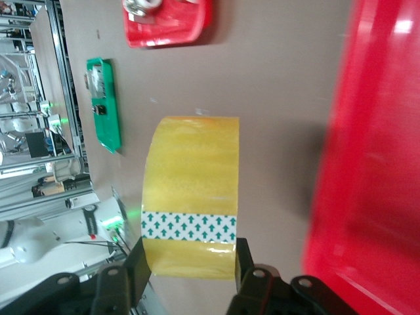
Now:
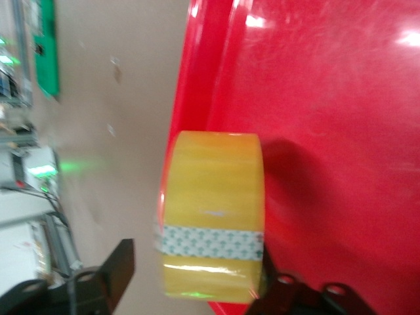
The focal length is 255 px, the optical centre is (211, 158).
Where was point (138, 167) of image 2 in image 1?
[247, 215]
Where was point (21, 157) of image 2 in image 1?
[92, 212]
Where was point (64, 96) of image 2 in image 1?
[130, 150]
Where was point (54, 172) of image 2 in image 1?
[121, 221]
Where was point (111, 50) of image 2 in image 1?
[196, 103]
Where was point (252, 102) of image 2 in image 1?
out of view
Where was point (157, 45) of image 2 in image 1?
[267, 94]
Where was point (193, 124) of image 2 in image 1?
[347, 171]
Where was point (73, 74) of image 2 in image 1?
[141, 128]
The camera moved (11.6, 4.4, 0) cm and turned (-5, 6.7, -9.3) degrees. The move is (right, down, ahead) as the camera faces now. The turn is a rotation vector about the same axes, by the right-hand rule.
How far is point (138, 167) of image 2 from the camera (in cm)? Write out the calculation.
In image 1: (247, 215)
Lens distortion: small
With the camera's turn undone = (247, 215) rotated by (5, -6.7, 9.3) degrees = (209, 194)
Disparity in x = 209 - 138 = 71 px
Pixels from centre = 209 - 211 = -2 px
Depth = (focal length * move right - pixels from centre * move ahead) / disparity = (255 * 11.6 - (-2) * 0) / 71 = (2958 - 0) / 71 = 2958 / 71 = 41.7 cm
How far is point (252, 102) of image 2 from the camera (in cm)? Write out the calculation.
In image 1: out of view, so can't triangulate
Depth: about 21.0 cm
